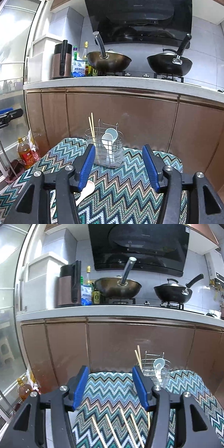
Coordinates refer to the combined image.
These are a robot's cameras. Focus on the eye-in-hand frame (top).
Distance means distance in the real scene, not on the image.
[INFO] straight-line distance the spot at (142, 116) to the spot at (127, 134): 4.4 inches
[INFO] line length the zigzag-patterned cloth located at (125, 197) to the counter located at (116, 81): 17.3 inches
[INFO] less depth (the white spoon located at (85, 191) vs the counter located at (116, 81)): The white spoon
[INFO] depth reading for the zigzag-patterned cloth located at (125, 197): 10.3 inches
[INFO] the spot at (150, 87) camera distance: 16.7 inches
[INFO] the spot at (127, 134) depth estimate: 20.5 inches
